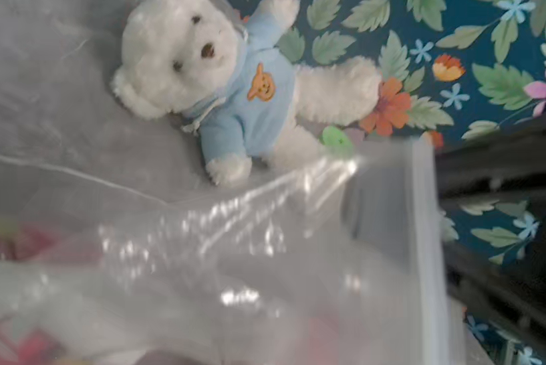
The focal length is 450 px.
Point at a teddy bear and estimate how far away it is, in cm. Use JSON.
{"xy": [207, 66], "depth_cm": 43.3}
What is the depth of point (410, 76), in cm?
65.1
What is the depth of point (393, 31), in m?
0.65
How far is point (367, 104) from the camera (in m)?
0.53
